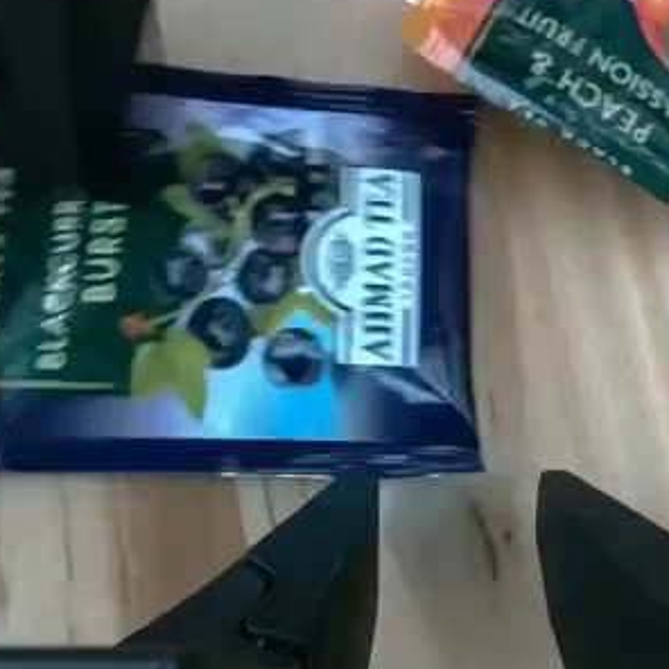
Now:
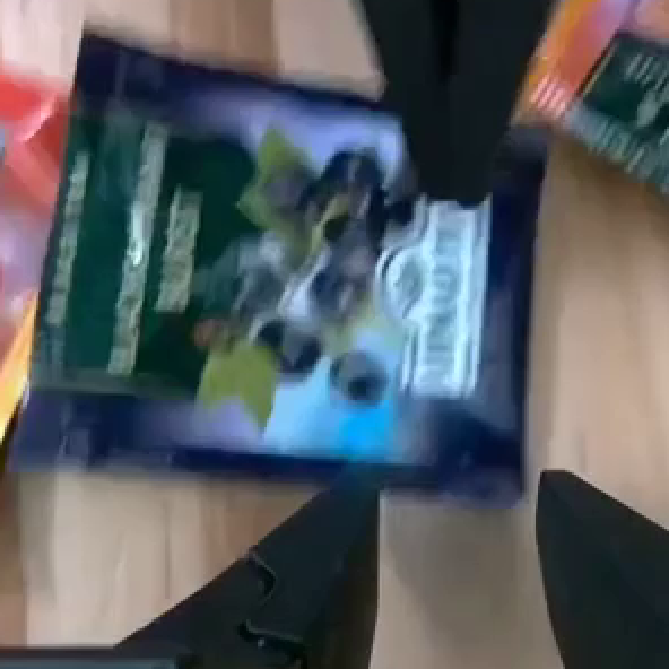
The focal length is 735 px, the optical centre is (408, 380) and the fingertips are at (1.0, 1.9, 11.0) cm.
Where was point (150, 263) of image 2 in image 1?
[78, 259]
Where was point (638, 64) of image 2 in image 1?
[530, 11]
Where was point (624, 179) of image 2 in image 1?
[522, 131]
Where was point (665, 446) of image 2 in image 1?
[580, 402]
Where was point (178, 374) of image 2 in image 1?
[108, 367]
